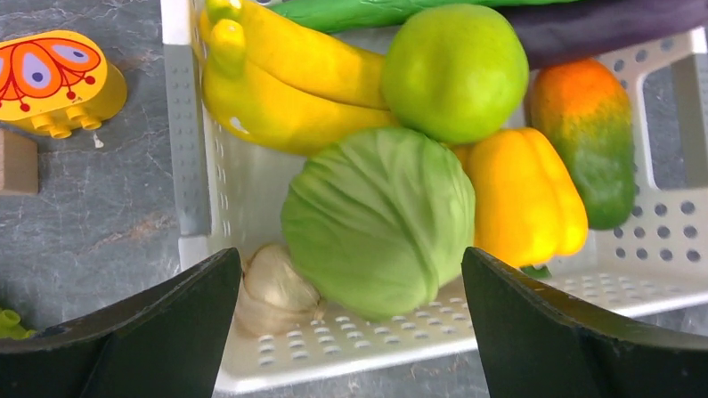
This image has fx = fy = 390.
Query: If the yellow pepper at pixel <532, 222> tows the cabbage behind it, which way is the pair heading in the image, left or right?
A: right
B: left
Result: A: right
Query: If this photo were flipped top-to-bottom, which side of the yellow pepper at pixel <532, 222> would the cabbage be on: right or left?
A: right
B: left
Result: B: left
